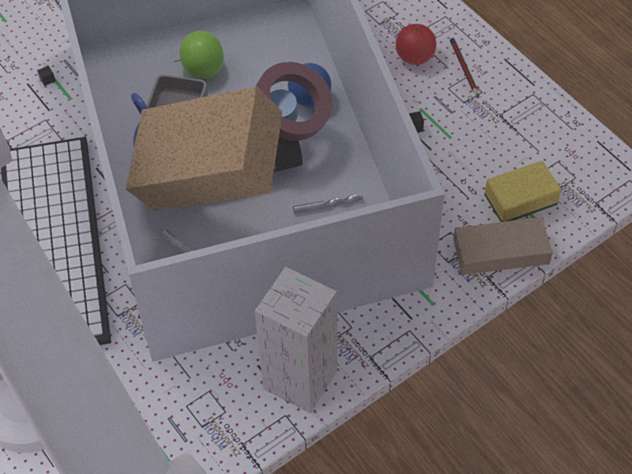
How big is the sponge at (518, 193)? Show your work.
Actual span ≈ 9.9 cm
Edges: (489, 203), (554, 181)
Apparent span = √((554 - 489)² + (203 - 181)²) = 69 px
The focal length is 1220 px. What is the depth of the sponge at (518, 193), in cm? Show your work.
Distance from the camera = focal length × actual span / apparent span = 1220 × 9.9 / 69 = 175.0 cm
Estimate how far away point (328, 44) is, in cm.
193.9
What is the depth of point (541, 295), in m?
2.63
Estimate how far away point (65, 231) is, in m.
1.74
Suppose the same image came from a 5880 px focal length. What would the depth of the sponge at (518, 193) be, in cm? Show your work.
Distance from the camera = focal length × actual span / apparent span = 5880 × 9.9 / 69 = 843.7 cm
